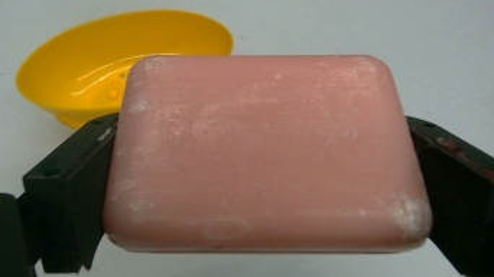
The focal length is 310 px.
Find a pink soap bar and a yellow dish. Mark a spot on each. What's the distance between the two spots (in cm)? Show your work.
Pink soap bar: pixel (266, 165), depth: about 7.0 cm
Yellow dish: pixel (72, 72), depth: about 20.3 cm
Offset in the image plane: about 11.5 cm
Depth offset = 20.3 - 7.0 = 13.3 cm
Total distance = sqrt(offset in the image plane^2 + depth offset^2) = sqrt(11.5^2 + 13.3^2) = 17.6 cm
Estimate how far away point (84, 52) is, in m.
0.206
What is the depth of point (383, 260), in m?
0.184
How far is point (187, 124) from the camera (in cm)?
7.5
